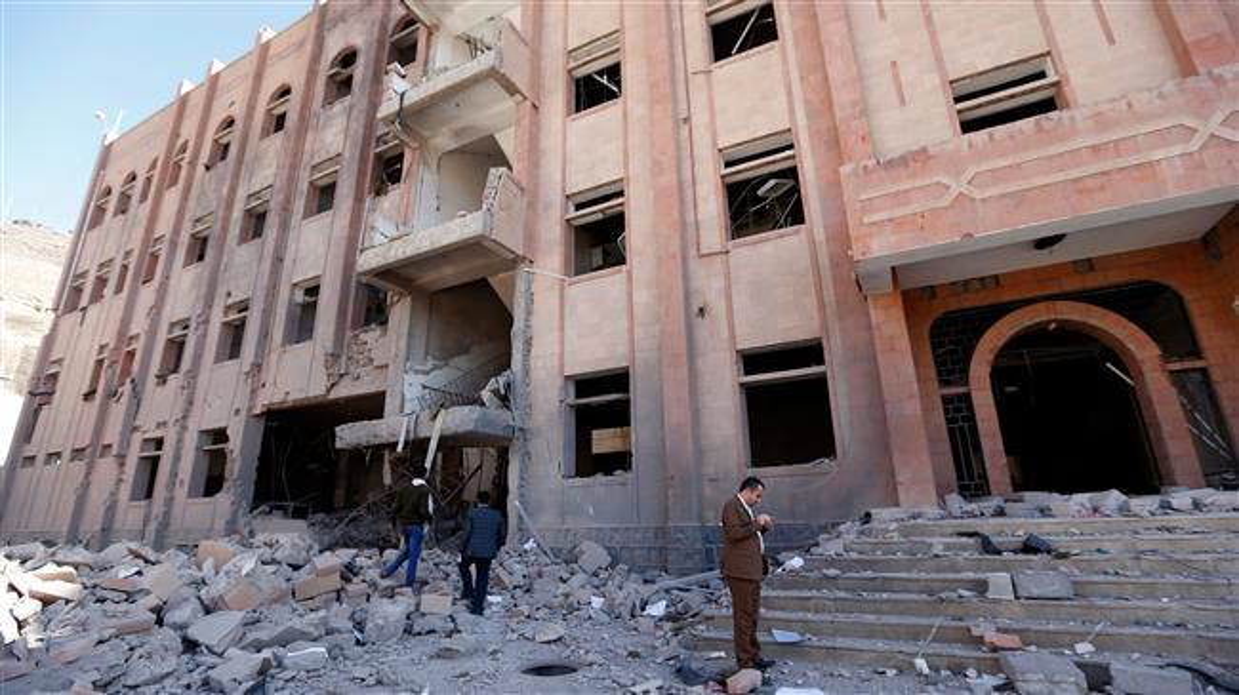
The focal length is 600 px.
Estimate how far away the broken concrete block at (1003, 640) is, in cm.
473.4
